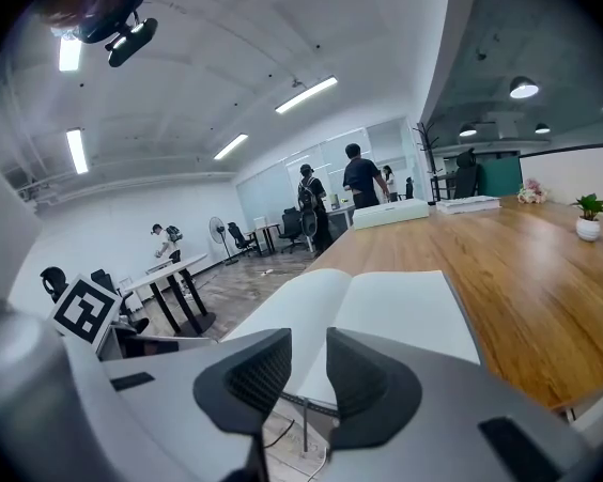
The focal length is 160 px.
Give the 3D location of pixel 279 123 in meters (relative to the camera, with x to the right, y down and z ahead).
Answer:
(-0.609, -3.171, 3.867)

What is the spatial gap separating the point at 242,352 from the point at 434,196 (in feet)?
13.211

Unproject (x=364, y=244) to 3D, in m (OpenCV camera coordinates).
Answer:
(0.185, 0.008, 0.460)

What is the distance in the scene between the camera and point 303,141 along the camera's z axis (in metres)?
3.860

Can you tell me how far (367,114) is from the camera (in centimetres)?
294.7

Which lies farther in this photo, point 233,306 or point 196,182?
point 196,182

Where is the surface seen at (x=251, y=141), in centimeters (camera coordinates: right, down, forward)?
(-150.4, -299.6, 441.3)

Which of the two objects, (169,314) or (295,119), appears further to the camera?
(295,119)

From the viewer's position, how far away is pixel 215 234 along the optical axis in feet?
14.565

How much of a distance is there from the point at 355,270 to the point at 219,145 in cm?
548.7

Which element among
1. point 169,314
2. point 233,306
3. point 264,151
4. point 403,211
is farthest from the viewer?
point 264,151

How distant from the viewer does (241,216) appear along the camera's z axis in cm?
555.3

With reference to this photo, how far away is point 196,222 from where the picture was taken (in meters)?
4.358

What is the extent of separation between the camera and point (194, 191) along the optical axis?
441.3 centimetres

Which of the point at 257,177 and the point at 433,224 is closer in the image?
the point at 433,224

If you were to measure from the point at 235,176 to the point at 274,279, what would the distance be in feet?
14.156

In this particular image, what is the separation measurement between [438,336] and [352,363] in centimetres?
11.4

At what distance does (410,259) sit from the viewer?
0.282 m

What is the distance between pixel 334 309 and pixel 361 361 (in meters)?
0.149

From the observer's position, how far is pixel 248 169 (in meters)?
4.932

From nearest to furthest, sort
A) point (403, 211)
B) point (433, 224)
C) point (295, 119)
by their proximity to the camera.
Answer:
point (433, 224), point (403, 211), point (295, 119)

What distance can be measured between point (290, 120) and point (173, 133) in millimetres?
2898

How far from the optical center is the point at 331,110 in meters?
3.244
